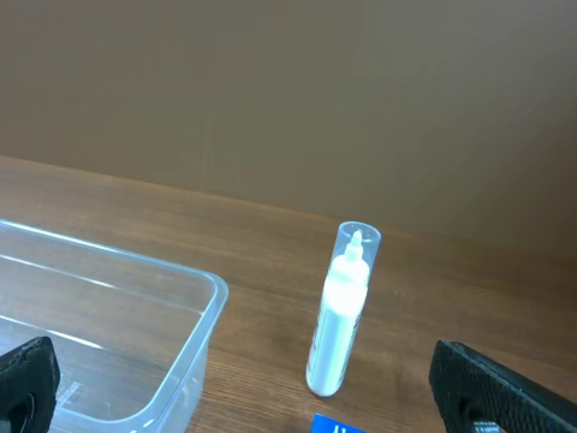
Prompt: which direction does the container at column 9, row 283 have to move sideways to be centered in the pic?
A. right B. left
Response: A.

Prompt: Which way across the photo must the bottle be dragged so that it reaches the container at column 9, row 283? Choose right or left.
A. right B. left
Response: B.

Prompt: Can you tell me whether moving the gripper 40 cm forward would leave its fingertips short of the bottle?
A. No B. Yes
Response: A.

